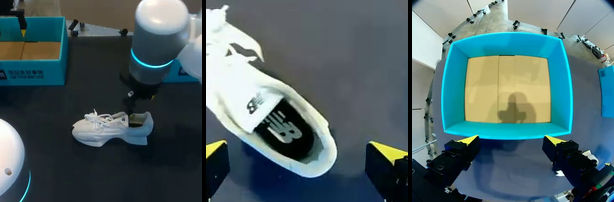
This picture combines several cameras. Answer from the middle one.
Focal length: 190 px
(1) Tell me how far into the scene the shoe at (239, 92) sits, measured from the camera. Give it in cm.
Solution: 18.4 cm
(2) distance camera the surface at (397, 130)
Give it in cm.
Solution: 31.5 cm
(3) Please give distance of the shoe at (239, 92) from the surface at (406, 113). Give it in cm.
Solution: 28.4 cm
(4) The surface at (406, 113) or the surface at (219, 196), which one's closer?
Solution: the surface at (219, 196)
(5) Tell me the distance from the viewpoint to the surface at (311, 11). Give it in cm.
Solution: 28.8 cm
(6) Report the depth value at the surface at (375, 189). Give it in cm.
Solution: 31.1 cm
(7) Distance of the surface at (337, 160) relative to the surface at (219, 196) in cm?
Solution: 20.3 cm
